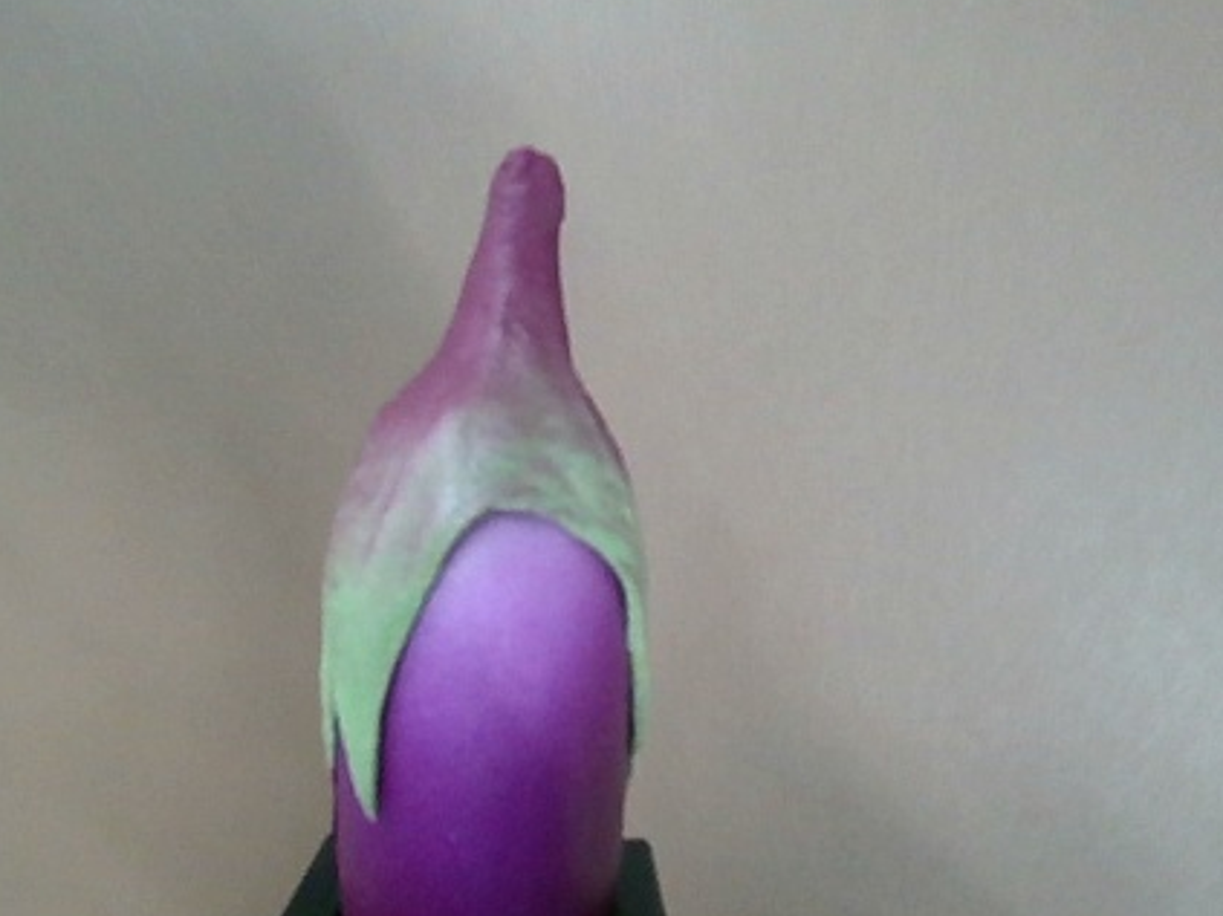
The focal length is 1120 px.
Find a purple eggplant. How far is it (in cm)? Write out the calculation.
Location: (484, 689)
Endpoints: (322, 676), (640, 676)
Apparent size = 640 − 322 = 318 px
Real size ≈ 3.2 cm
Distance from the camera = focal length × real size / apparent size = 1120 × 3.2 / 318 = 11.3 cm
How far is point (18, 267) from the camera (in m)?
0.320
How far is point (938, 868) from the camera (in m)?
0.295
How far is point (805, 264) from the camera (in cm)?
28.2
